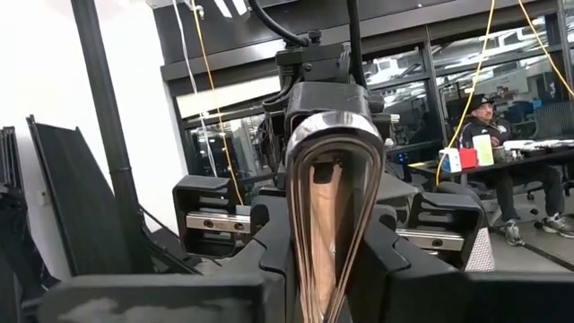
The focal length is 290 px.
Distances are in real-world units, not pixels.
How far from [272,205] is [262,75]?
391.7 centimetres

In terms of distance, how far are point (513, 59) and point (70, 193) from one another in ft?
16.529

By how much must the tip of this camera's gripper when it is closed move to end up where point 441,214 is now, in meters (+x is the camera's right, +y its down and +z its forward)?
(0.080, 0.013, 0.065)

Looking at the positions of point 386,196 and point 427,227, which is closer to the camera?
point 427,227

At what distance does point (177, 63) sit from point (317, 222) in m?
4.400

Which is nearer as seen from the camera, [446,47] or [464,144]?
[464,144]

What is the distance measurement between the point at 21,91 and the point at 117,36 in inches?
52.78

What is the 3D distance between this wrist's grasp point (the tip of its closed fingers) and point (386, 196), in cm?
102.1

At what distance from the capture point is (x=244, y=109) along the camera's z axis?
12.932 feet

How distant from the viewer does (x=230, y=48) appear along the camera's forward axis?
385.2 cm

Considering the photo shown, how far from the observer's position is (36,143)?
8.541 feet

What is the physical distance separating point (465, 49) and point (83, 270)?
4739 mm

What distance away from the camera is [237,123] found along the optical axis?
396.6cm

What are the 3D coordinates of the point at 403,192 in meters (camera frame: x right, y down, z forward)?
(0.410, 0.110, 1.066)

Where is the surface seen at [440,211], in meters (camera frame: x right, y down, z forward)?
(0.089, 0.029, 0.172)

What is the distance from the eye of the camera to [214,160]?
3999 millimetres

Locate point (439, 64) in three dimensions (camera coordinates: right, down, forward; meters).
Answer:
(1.790, -1.198, 3.500)

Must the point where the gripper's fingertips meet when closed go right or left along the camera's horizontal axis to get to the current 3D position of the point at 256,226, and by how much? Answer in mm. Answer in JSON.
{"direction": "left", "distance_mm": 31}

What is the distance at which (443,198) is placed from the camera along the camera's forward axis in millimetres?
176

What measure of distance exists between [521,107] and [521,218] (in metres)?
1.290

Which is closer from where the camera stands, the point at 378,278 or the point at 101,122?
the point at 378,278

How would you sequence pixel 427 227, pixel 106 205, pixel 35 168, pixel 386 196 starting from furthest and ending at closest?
1. pixel 106 205
2. pixel 35 168
3. pixel 386 196
4. pixel 427 227

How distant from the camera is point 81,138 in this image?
304.1cm

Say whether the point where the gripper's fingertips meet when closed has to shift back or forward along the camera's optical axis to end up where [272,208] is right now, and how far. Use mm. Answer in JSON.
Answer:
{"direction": "forward", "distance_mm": 51}

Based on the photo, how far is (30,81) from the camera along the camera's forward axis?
106.27 inches

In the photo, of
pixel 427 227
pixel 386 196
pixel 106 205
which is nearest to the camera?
pixel 427 227

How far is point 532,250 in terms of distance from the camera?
2.496 meters
